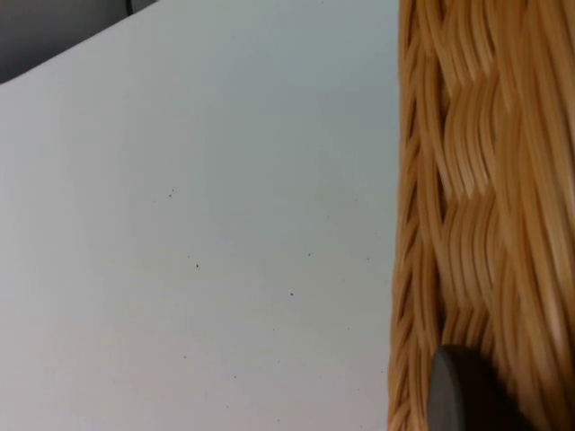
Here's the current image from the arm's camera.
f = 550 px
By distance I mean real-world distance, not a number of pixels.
Question: Give an estimate of the distance between the spot at pixel (295, 92) and the spot at pixel (319, 123).
Answer: 2.3 cm

Question: In the actual world, the spot at pixel (315, 30) is how far from the spot at pixel (381, 57)?
Answer: 4.1 cm

Question: How far away from the viewer does the spot at pixel (283, 90) sit?
Answer: 30.9 cm

Question: Find the distance between the spot at pixel (343, 52) and the camera.
Answer: 32.1 cm

Question: What is the direct line distance between the spot at pixel (343, 52) and the spot at pixel (31, 115)?
Answer: 17.3 cm

Question: please estimate depth for the spot at pixel (381, 57)
Answer: 32.4 cm

Question: Find the depth of the spot at pixel (295, 92).
Answer: 31.0 cm

